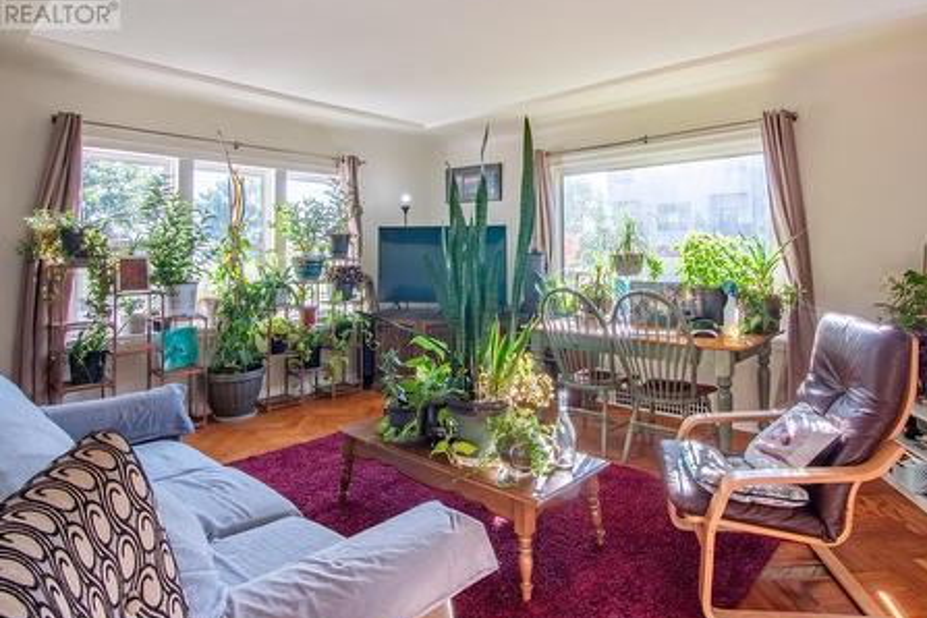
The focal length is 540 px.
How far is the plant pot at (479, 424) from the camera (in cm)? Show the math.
Edges: (447, 407), (504, 407)
Actual size ≈ 21.2 cm
Size in pixels = 504 − 447 = 57 px
Distance from the camera = focal length × actual size / size in pixels = 540 × 21.2 / 57 = 200.8 cm
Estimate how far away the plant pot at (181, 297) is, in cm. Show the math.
Edges: (181, 282), (181, 317)
Actual size ≈ 23.2 cm
Size in pixels = 317 − 282 = 35 px
Distance from the camera = focal length × actual size / size in pixels = 540 × 23.2 / 35 = 357.9 cm
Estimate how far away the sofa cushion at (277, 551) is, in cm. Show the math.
Edges: (217, 569), (336, 533)
Actual size ≈ 34.8 cm
Size in pixels = √((336 − 217)² + (569 − 533)²) = 124 px
Distance from the camera = focal length × actual size / size in pixels = 540 × 34.8 / 124 = 151.5 cm
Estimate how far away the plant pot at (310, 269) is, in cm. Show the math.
Edges: (293, 267), (323, 267)
Actual size ≈ 23.8 cm
Size in pixels = 323 − 293 = 30 px
Distance from the camera = focal length × actual size / size in pixels = 540 × 23.8 / 30 = 428.4 cm
